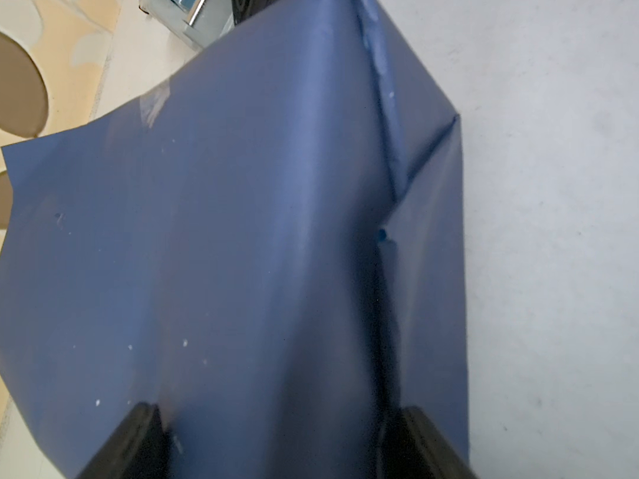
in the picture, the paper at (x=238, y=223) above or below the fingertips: above
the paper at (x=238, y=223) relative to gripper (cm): left 0.9; up 4.5; forward 1.6
